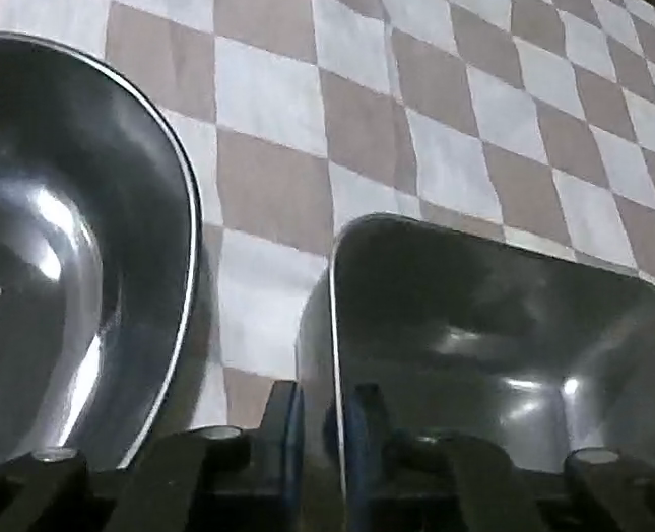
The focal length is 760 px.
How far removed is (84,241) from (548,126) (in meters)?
0.213

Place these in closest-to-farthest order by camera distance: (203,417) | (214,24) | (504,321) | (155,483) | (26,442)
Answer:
1. (155,483)
2. (26,442)
3. (203,417)
4. (504,321)
5. (214,24)

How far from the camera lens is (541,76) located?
33.5 centimetres

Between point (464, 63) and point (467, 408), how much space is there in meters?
0.156

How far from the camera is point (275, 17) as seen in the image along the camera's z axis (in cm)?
25.7

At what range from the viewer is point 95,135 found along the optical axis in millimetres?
170

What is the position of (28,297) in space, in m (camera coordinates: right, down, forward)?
(-0.069, 0.008, 0.167)

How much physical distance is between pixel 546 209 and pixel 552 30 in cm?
12.9

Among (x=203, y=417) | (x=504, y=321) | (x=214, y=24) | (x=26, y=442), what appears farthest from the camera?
(x=214, y=24)

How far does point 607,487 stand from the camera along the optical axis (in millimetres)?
85

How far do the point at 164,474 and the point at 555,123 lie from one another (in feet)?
0.904

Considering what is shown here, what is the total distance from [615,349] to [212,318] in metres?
0.119

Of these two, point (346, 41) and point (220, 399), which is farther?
point (346, 41)

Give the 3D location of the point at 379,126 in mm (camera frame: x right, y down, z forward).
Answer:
(18, -48, 257)

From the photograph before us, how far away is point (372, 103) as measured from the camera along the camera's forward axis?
261 millimetres

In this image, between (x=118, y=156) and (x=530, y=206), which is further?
(x=530, y=206)

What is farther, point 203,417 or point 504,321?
point 504,321

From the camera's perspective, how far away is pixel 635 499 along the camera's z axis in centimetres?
8.1

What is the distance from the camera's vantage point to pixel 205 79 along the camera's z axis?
0.744 feet

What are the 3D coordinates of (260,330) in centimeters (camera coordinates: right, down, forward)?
(-1.8, 1.7, 20.2)

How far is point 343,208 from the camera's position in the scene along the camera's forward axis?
231mm

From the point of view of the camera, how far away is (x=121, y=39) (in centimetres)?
21.6

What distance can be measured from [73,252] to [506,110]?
0.638ft
